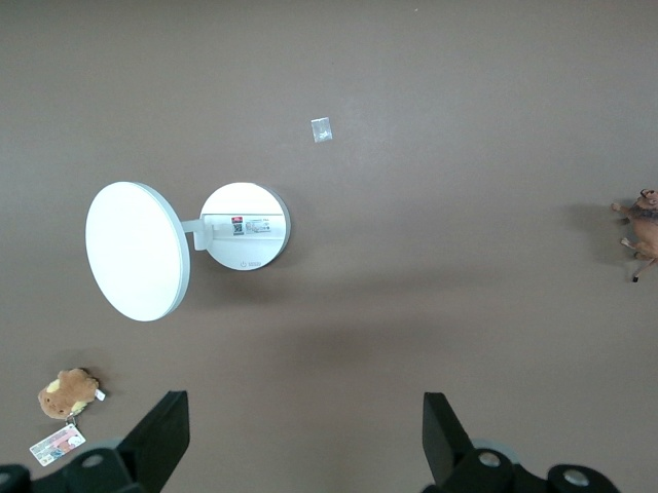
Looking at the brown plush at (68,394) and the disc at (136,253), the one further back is the brown plush.
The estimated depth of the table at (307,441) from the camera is sixty centimetres.
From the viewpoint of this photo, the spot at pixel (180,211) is fifty-seven centimetres away.
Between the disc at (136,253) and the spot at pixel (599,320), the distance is fifty-nine centimetres.
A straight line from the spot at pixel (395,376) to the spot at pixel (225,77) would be forty-eight centimetres long.
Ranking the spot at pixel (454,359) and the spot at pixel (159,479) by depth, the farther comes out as the spot at pixel (454,359).
